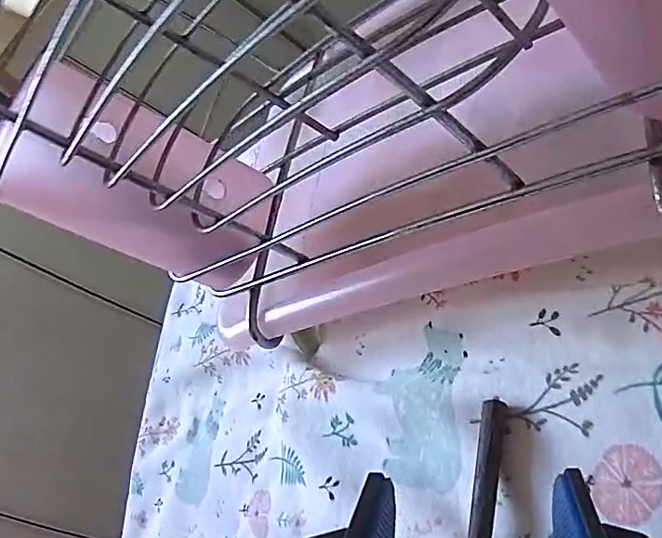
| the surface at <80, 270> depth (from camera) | 850 millimeters |
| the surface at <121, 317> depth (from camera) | 882 millimeters |
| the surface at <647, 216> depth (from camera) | 123 millimeters |
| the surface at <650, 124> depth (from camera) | 122 millimeters |
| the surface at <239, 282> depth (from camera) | 257 millimeters |
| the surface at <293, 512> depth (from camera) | 220 millimeters |
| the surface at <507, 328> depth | 177 millimeters |
